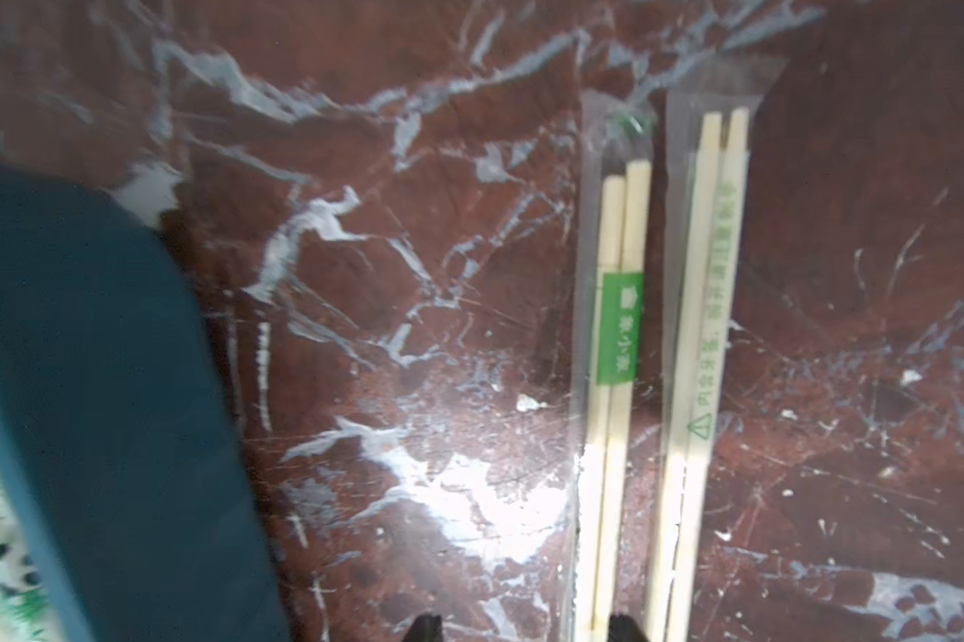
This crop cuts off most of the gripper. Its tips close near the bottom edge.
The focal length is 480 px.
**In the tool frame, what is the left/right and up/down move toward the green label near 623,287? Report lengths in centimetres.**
To line the gripper up with the green label near 623,287 in its own frame, it should move 2.4 centimetres right and 5.1 centimetres up.

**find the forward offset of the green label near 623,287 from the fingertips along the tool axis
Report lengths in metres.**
The axial distance from the jaws to the green label near 623,287 is 0.050 metres.

